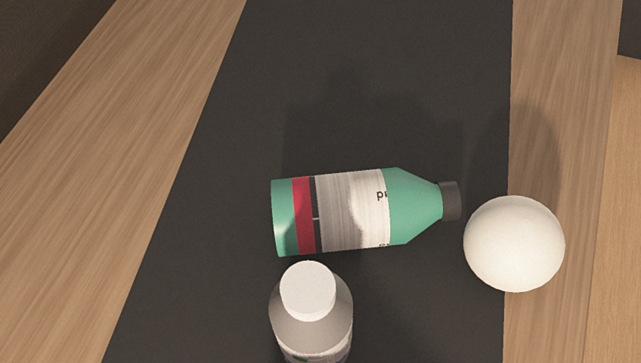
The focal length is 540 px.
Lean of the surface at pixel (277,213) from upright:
68°
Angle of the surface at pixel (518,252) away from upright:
54°
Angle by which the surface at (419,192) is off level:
31°
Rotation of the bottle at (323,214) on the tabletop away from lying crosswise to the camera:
6°
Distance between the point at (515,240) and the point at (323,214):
5 in
